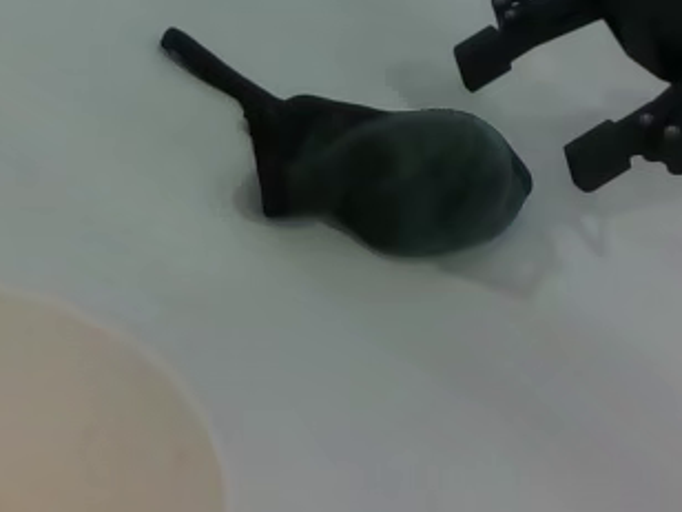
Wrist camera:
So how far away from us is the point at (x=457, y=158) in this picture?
19.2 inches
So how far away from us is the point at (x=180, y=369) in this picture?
15.1 inches
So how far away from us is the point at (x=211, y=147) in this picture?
19.3 inches
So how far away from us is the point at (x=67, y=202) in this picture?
16.7 inches
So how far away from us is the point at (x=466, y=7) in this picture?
28.7 inches
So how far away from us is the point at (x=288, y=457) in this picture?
14.7 inches
